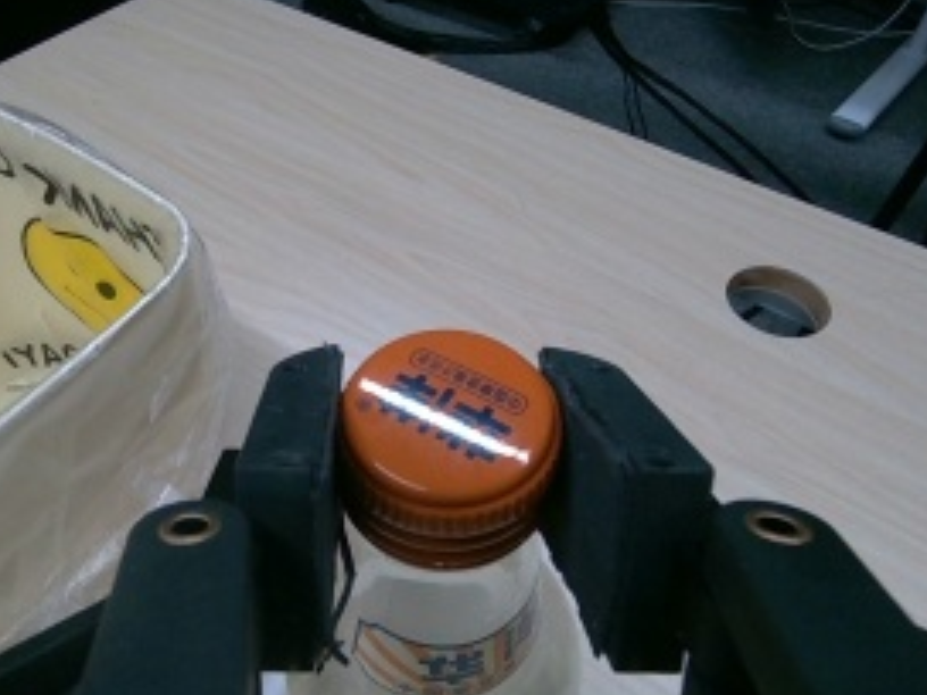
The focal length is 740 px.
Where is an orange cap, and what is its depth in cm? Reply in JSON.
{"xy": [451, 407], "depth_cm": 8.9}
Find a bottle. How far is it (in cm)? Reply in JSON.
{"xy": [444, 485], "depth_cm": 8.1}
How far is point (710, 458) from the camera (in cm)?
31.6
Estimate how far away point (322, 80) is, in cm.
52.0
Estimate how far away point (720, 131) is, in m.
1.485
